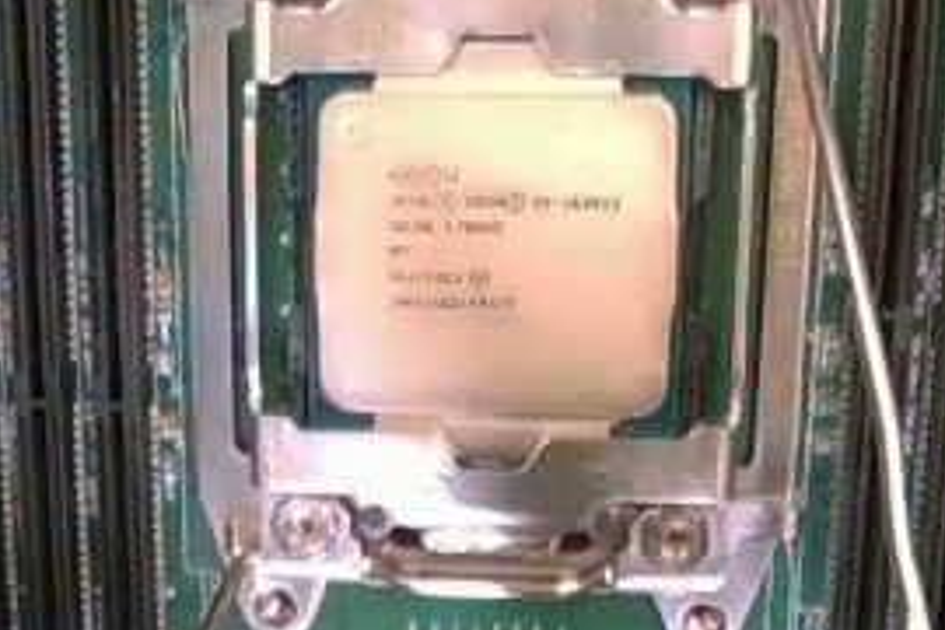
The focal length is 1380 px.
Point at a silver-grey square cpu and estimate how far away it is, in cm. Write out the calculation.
Location: (495, 257)
Endpoints: (312, 256), (676, 262)
Apparent span = √((676 - 312)² + (262 - 256)²) = 364 px
Real span ≈ 4.3 cm
Depth = focal length × real span / apparent span = 1380 × 4.3 / 364 = 16.3 cm
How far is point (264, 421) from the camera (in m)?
0.169
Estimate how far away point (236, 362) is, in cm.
17.5
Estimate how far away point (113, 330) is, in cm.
17.5
